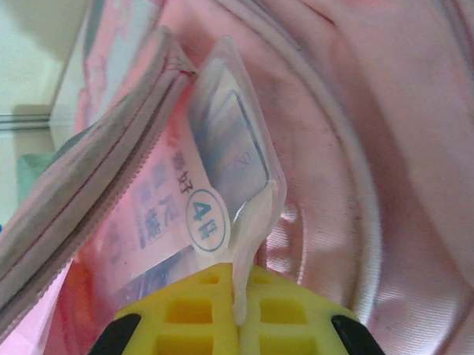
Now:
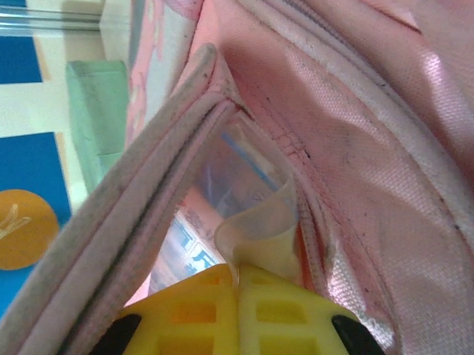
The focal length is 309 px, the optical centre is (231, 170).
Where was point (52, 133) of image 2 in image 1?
[0, 225]
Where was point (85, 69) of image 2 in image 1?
[37, 160]
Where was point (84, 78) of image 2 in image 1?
[36, 168]
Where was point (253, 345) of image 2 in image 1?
on the gripper
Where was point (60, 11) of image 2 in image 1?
[11, 114]
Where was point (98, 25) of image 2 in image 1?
[47, 123]
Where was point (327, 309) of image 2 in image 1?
on the gripper
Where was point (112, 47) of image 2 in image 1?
[62, 140]
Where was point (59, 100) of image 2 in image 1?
[7, 194]
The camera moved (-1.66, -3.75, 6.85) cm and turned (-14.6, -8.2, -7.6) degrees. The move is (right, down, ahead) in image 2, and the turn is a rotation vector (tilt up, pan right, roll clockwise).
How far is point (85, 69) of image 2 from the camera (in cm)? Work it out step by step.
In image 1: (37, 160)
Lens distortion: small
Without the rotation = (37, 160) rotated by (14.6, 8.2, 7.6) degrees = (94, 60)
Disparity in x = 94 − 85 = 9 px, too small to triangulate
Depth by eye ≈ 51.6 cm
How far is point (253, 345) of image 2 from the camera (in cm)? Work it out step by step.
In image 1: it moves with the camera, so can't triangulate
Depth by eye ≈ 5.4 cm
